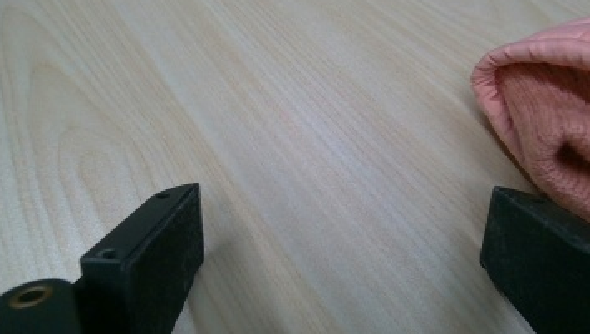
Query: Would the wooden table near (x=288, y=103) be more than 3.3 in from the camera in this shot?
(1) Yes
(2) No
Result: (1) Yes
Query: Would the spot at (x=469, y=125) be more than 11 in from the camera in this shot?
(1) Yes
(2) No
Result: (2) No
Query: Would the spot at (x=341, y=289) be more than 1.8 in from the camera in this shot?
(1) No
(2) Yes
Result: (2) Yes
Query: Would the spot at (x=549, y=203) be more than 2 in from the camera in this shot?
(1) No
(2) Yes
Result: (2) Yes
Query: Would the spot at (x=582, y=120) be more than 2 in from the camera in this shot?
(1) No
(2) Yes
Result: (2) Yes
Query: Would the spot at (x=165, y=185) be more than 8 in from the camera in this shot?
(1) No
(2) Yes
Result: (1) No
